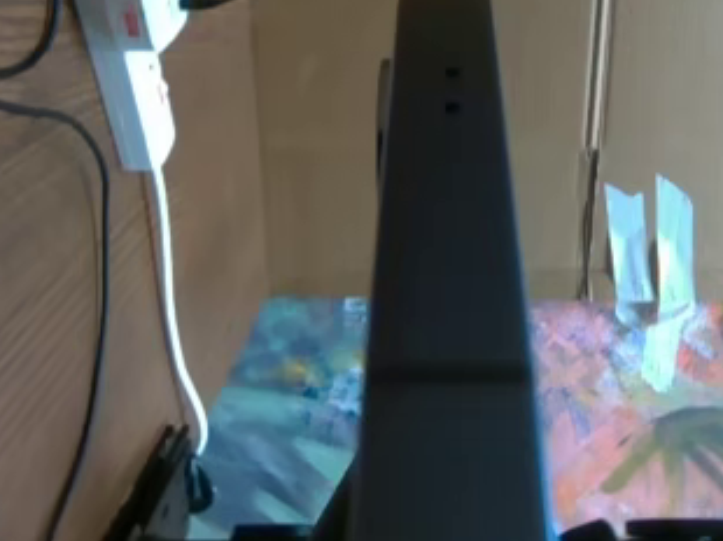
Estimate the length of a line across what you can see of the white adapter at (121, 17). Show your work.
Actual size ≈ 6.5 cm
Endpoints: (82, 28), (179, 1)
Apparent size = √((179 − 82)² + (28 − 1)²) = 101 px
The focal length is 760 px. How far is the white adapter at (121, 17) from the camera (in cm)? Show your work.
Depth = focal length × actual size / apparent size = 760 × 6.5 / 101 = 48.9 cm
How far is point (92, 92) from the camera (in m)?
0.51
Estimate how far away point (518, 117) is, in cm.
100.9
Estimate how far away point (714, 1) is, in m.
0.95
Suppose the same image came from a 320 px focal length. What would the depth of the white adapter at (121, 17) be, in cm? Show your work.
Depth = focal length × actual size / apparent size = 320 × 6.5 / 101 = 20.6 cm
